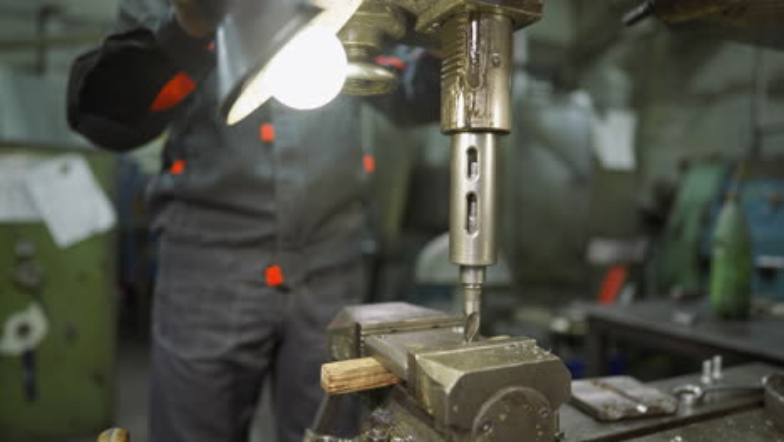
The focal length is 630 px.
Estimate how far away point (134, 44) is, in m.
0.988
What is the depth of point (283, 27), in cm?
52.6
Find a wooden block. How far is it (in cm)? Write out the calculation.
Pixel: (355, 375)
Edges: (322, 377), (397, 377)
Apparent size = 397 - 322 = 75 px
True size ≈ 8.5 cm
Depth = focal length · true size / apparent size = 630 · 8.5 / 75 = 71.4 cm
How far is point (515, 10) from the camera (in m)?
0.703
